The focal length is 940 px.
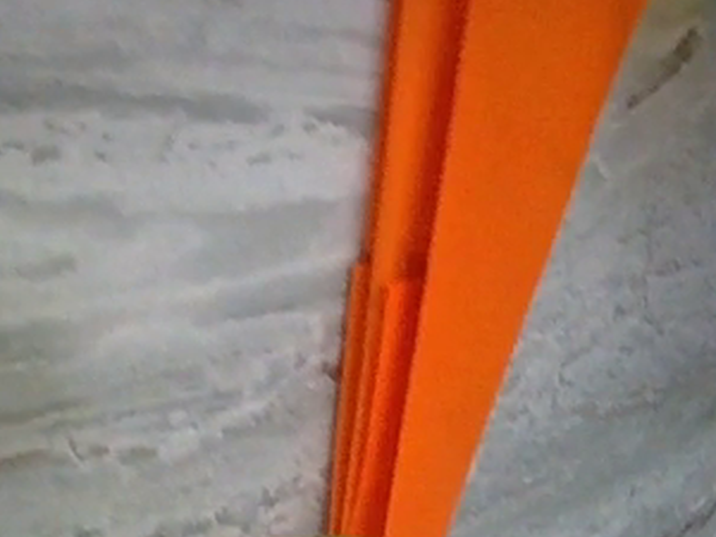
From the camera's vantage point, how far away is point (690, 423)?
0.710ft

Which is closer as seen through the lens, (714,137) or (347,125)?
(347,125)

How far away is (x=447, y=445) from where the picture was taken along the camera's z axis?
15.2cm

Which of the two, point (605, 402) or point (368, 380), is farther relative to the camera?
point (605, 402)

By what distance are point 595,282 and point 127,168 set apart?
0.329ft

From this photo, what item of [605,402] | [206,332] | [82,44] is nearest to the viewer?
[82,44]

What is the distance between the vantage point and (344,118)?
121 mm

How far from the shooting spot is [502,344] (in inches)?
6.10

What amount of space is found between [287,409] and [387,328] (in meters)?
0.018

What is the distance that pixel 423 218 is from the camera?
0.442ft

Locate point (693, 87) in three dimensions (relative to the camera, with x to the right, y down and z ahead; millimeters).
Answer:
(63, -34, 179)

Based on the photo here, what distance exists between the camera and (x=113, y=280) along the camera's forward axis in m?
0.104

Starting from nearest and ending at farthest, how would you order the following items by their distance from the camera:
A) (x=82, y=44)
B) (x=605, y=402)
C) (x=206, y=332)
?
(x=82, y=44)
(x=206, y=332)
(x=605, y=402)

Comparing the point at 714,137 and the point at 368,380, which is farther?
the point at 714,137

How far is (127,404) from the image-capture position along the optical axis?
0.110 metres

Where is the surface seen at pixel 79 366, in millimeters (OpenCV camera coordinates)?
(-31, 11, 104)

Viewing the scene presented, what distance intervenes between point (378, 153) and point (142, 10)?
0.041 meters

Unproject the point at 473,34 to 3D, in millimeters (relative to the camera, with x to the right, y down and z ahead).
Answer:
(16, -33, 131)

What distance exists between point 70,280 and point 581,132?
9.0cm

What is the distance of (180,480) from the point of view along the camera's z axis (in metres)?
0.119

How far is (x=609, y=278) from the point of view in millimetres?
177

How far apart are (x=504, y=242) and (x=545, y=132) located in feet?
0.060
